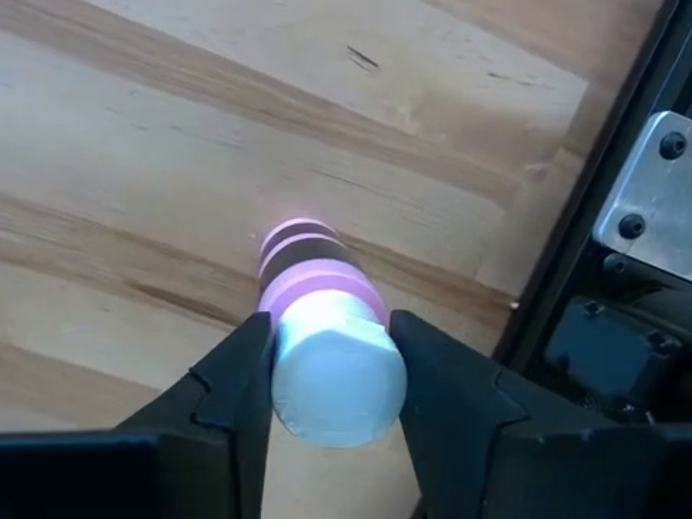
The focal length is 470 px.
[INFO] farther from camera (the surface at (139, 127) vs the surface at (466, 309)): the surface at (466, 309)
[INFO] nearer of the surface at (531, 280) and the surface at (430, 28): the surface at (430, 28)
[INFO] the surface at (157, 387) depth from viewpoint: 18.7 cm
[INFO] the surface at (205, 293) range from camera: 18.1 cm
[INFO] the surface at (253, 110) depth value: 16.7 cm
